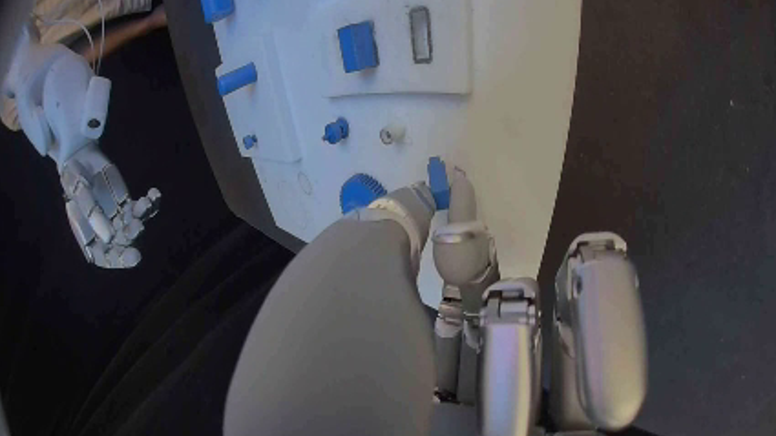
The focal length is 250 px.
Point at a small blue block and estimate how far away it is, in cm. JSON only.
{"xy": [358, 46], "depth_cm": 11.8}
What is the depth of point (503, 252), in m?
0.164
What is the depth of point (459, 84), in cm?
11.7
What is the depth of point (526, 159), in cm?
12.4
